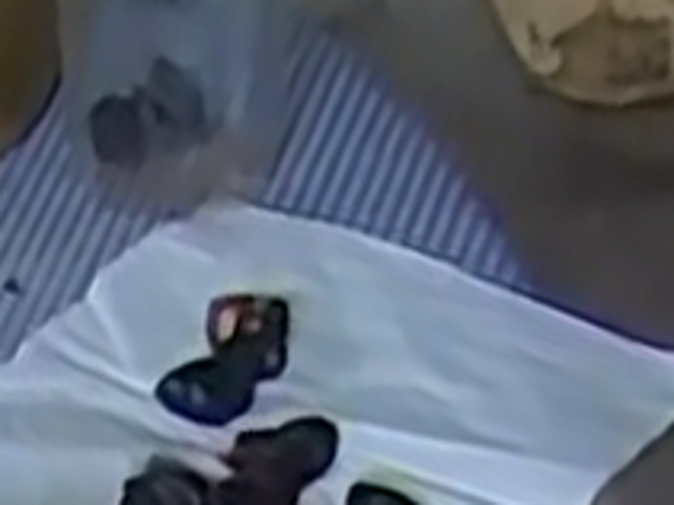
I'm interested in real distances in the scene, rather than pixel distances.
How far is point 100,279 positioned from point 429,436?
0.10 metres

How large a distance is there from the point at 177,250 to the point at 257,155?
1.66 inches

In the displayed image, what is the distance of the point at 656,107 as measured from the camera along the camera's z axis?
216.6 cm

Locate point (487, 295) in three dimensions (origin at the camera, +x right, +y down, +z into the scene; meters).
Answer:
(0.036, 0.010, 0.551)

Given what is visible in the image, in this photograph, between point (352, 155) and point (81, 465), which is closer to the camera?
point (81, 465)

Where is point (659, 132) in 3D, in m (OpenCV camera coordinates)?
(0.292, -0.109, 2.108)

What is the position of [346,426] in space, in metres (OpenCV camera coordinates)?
(0.002, 0.038, 0.505)

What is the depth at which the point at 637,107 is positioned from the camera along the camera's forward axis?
215.0cm

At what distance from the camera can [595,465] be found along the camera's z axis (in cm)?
50.0

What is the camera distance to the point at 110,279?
1.833 feet

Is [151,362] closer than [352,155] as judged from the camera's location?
Yes

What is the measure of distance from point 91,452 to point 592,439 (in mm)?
110

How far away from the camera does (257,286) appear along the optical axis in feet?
1.81

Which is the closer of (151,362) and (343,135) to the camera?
(151,362)

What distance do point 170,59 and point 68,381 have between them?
106mm

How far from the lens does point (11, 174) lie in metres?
0.61

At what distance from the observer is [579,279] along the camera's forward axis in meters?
2.16

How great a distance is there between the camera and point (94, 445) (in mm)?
500

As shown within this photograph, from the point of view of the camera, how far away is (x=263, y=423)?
0.51m

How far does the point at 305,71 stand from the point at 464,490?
14.9cm

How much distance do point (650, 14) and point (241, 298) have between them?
172.5 centimetres
